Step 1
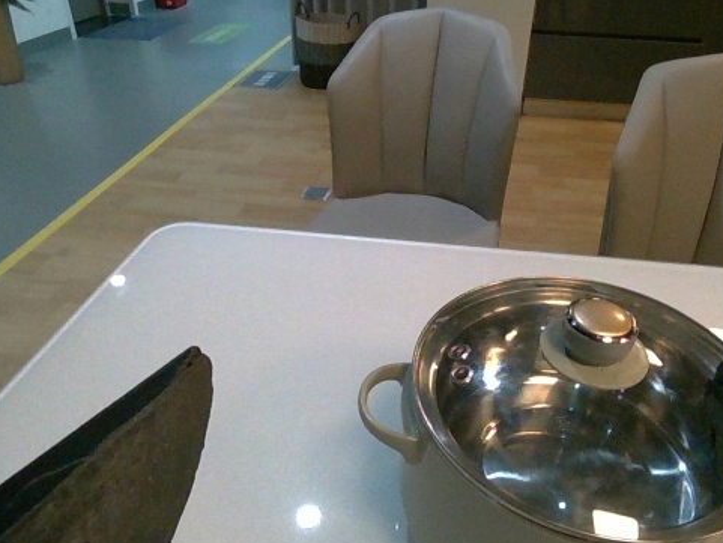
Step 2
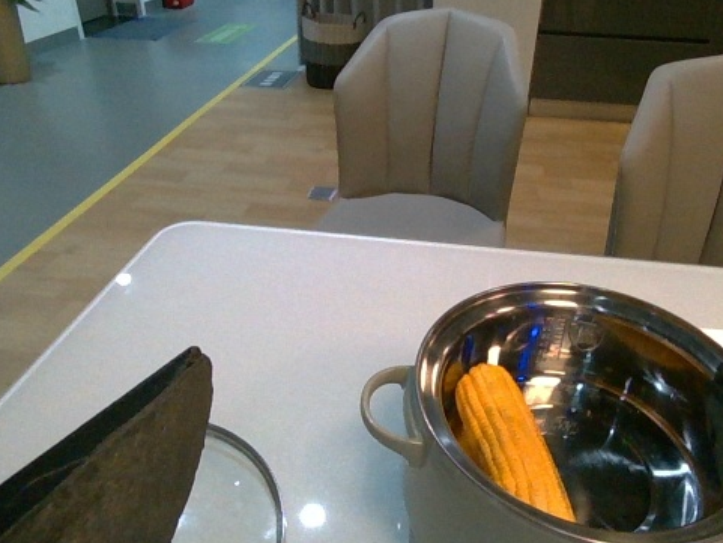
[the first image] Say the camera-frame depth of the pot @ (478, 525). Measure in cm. 34.0
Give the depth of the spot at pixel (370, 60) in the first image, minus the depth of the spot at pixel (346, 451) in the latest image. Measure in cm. 77.1
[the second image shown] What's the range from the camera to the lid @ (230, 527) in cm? 46.5
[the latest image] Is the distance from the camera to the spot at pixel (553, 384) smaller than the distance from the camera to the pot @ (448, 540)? nope
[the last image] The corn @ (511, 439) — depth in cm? 39.6
